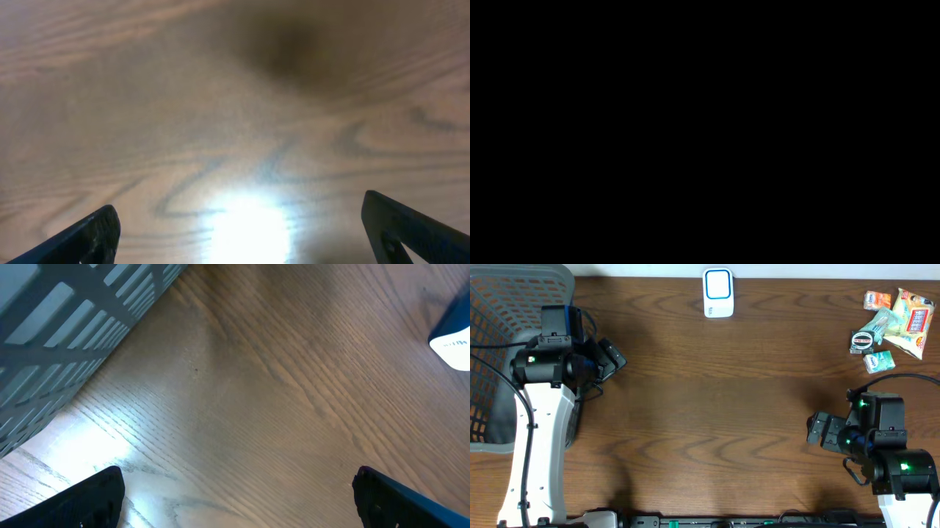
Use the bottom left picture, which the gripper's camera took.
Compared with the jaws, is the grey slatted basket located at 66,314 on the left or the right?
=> The grey slatted basket located at 66,314? left.
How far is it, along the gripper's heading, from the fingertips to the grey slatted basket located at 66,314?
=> Roughly 0.045m ahead of the tips.
